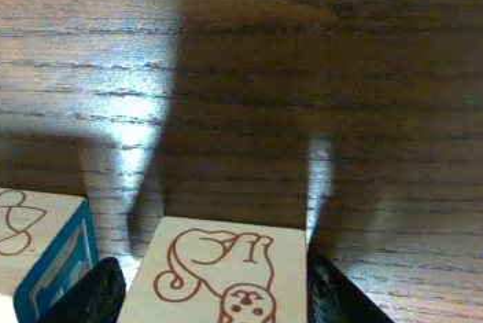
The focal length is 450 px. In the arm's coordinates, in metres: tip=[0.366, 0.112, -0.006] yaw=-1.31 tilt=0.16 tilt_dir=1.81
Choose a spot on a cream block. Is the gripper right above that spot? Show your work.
Cream block: at (214, 311)
Spot straight below the gripper: (210, 271)
Gap right in the image: about 0.005 m
Gap up in the image: about 0.013 m (measured in the arm's xy plane; from this camera angle, the point appears below the landing spot)
Image right, in the arm's axes = (cos(yaw), sin(yaw)) = (cos(-1.31), sin(-1.31)) = (0.258, -0.966)
Image up, in the arm's axes = (-sin(yaw), cos(yaw)) = (0.966, 0.258)
Move = gap right * image right + gap up * image up = 0.005 * (0.258, -0.966) + 0.013 * (0.966, 0.258) = (0.014, -0.001) m
Goal = tip + move = (0.366, 0.112) + (0.014, -0.001) = (0.380, 0.111) m
Length of the move = sqrt(0.014^2 + (-0.001)^2) = 0.014 m
Lined up (within 0.02 m)? 0.014 < 0.02, so yes
